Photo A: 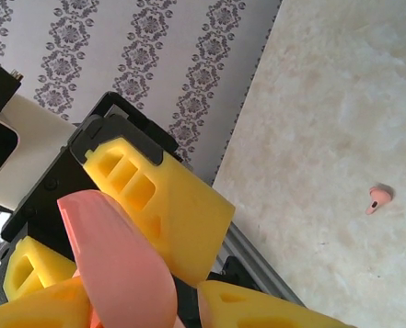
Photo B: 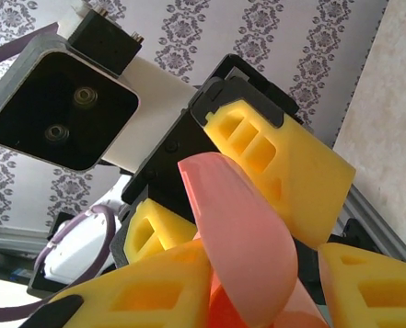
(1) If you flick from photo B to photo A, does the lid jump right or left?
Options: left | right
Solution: left
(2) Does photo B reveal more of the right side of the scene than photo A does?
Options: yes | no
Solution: no
